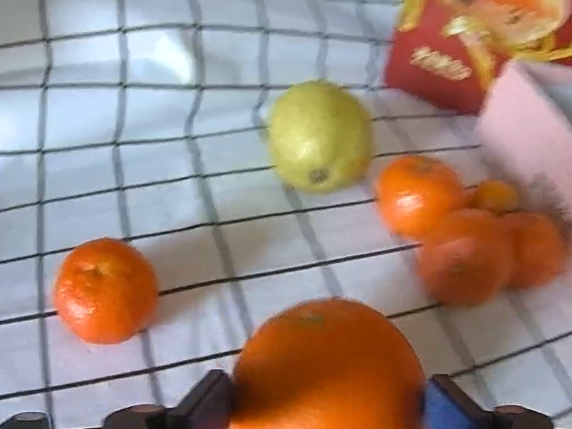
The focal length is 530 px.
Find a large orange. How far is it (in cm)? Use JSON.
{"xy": [325, 427], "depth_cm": 12.2}
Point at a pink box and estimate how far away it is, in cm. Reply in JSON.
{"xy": [546, 125], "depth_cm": 29.5}
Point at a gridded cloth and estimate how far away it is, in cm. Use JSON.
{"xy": [48, 60], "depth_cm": 27.2}
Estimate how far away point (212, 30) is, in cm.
30.2
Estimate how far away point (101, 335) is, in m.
0.202
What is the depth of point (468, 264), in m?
0.239
